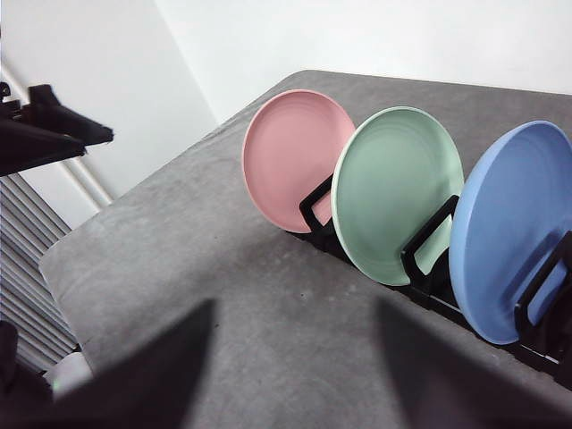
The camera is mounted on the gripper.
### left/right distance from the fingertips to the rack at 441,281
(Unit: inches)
6.6 in right, roughly.

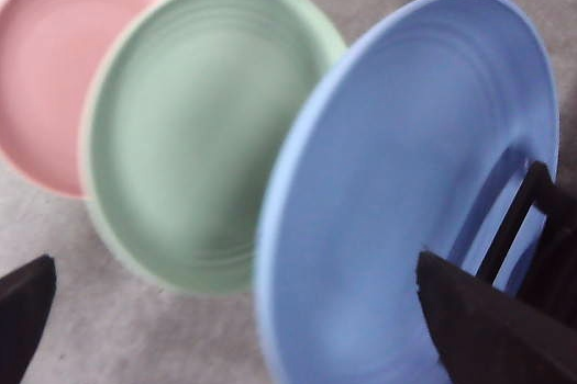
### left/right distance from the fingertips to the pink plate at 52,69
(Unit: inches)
6.1 in left, roughly.

